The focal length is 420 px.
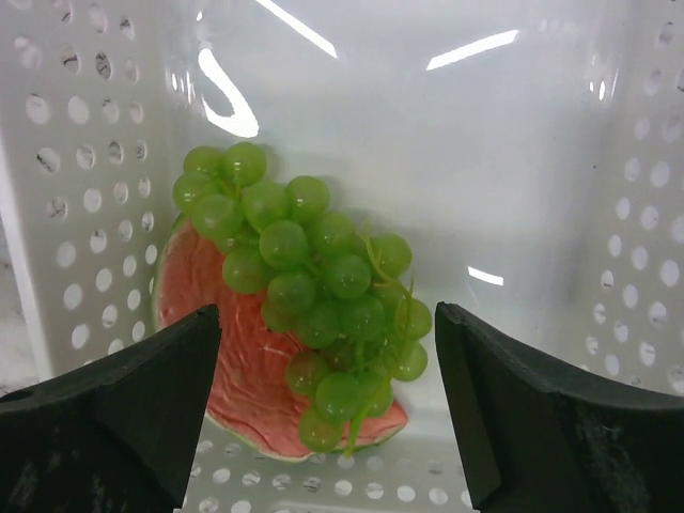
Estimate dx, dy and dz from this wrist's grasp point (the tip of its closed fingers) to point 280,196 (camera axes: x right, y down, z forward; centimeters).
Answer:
(-1.9, -4.4, 1.4)

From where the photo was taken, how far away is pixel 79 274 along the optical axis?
14.2cm

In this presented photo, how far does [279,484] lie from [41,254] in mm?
145

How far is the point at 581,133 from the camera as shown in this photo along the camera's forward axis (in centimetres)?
17.2

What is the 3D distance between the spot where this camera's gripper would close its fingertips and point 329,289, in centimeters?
1.7

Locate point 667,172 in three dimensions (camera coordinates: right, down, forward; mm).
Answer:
(107, -29, 137)

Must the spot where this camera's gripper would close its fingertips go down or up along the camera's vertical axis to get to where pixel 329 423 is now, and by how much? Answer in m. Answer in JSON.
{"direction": "down", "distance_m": 0.046}

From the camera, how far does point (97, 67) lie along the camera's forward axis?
143 mm

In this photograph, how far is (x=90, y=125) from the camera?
0.14 metres

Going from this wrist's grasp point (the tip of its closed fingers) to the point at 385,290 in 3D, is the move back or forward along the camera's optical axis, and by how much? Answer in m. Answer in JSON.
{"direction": "forward", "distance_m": 0.019}

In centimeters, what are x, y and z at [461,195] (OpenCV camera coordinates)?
(5.1, -2.9, 18.6)

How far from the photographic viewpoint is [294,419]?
194 millimetres

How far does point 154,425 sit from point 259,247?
0.257 ft

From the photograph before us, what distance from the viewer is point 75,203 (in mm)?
138

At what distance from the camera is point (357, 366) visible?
0.552 feet

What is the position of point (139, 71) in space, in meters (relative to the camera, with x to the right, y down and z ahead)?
(-0.082, -0.075, 0.164)

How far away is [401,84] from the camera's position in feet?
0.57

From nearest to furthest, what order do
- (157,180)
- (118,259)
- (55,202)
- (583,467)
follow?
(583,467), (55,202), (118,259), (157,180)

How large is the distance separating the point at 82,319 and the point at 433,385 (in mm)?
162

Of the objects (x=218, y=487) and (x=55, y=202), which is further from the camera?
(x=218, y=487)

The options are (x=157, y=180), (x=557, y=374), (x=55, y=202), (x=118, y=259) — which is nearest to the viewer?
(x=557, y=374)

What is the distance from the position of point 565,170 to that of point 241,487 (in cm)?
20.5

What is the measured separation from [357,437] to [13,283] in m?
0.20

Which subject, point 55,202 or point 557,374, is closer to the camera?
point 557,374

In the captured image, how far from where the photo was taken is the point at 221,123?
0.18 metres

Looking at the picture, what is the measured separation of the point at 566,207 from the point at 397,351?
9.8 cm

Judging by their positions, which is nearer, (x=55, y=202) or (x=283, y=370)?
(x=55, y=202)
